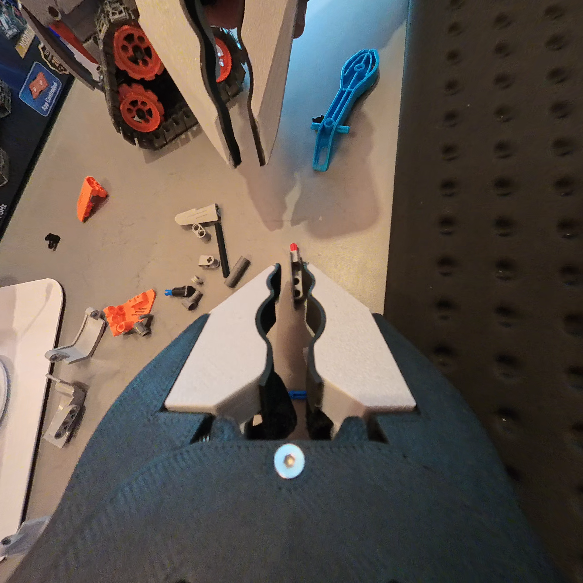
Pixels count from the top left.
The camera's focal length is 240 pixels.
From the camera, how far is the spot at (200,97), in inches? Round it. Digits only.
4

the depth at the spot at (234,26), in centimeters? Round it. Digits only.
14

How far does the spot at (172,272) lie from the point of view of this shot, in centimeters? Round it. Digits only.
20

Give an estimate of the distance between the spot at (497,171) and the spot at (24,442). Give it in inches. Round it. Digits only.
15

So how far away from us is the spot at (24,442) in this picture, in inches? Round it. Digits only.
8

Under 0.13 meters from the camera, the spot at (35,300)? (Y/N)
N

